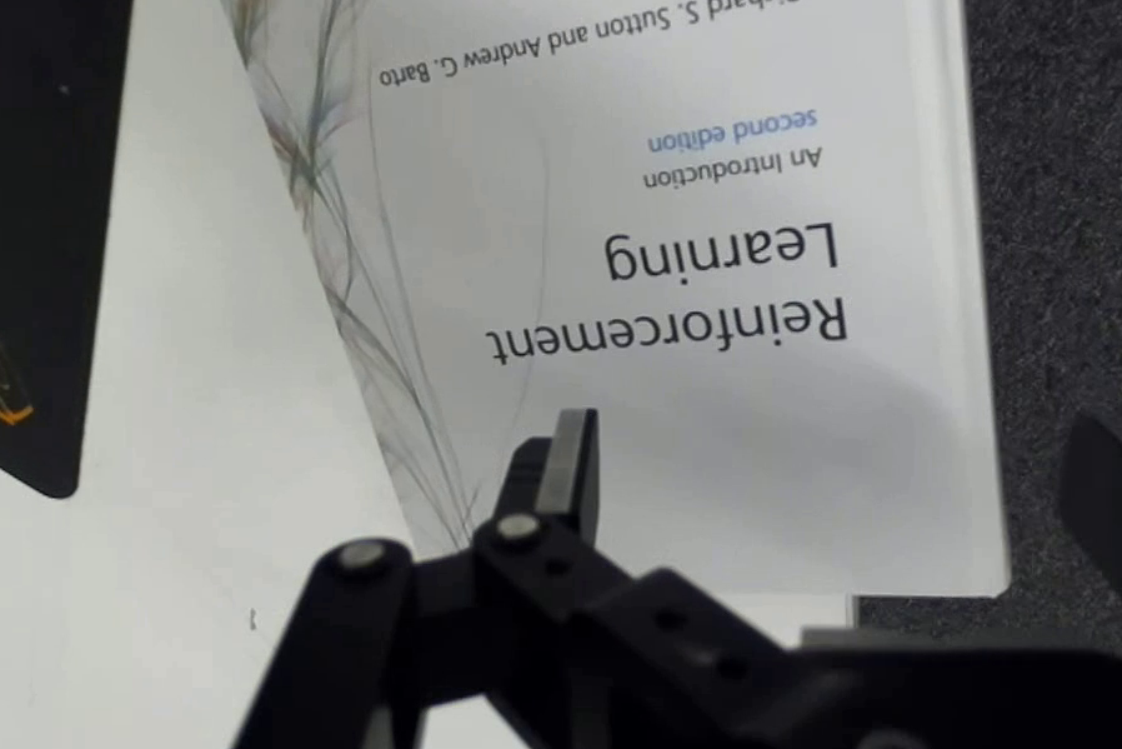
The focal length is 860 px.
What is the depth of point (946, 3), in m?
0.178
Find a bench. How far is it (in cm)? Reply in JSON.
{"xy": [161, 625], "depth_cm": 40.8}
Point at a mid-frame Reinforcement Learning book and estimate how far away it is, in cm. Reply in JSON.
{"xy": [672, 201], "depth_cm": 21.1}
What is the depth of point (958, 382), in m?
0.208
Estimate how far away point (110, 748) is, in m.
0.467
